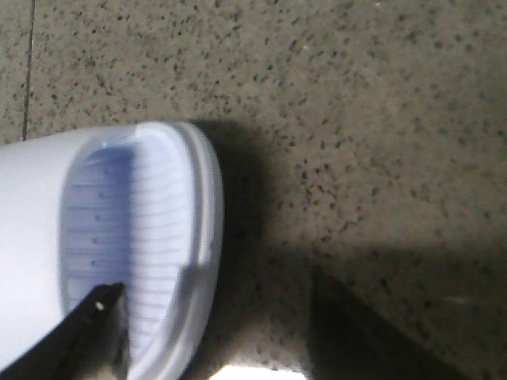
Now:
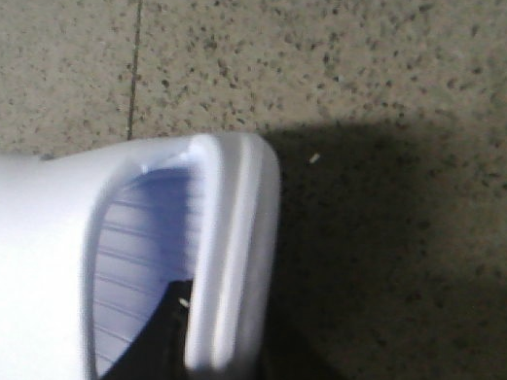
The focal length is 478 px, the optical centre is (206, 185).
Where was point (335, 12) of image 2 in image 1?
[179, 33]
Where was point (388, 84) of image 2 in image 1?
[217, 82]
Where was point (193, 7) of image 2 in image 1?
[75, 35]
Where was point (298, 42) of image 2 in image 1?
[155, 57]
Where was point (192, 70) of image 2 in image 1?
[76, 84]
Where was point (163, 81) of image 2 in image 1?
[53, 95]
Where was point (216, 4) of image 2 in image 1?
[93, 32]
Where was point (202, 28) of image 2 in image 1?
[83, 51]
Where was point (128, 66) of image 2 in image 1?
[22, 86]
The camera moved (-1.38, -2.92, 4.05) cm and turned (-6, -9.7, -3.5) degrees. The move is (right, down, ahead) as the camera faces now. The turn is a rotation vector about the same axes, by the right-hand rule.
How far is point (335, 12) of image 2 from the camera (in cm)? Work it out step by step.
Match in image 1: (179, 33)
Lens distortion: small
Corrected for the turn = (179, 33) rotated by (6, 9.7, 3.5) degrees = (272, -24)
Disparity in x = 272 - 335 = -63 px
Pixels from centre = 272 - 206 = 66 px
Depth = (focal length × move right - pixels from centre × move ahead) / disparity = (478 × (-1.38) - 66 × 4.05) / (-63) = (-659.64 - 267.3) / (-63) = -926.94 / (-63) = 14.7 cm
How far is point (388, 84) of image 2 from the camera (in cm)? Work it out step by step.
Match in image 1: (217, 82)
Lens distortion: small
Corrected for the turn = (217, 82) rotated by (6, 9.7, 3.5) degrees = (309, 29)
Disparity in x = 309 - 388 = -79 px
Pixels from centre = 309 - 206 = 103 px
Depth = (focal length × move right - pixels from centre × move ahead) / disparity = (478 × (-1.38) - 103 × 4.05) / (-79) = (-659.64 - 417.15) / (-79) = -1076.79 / (-79) = 13.6 cm
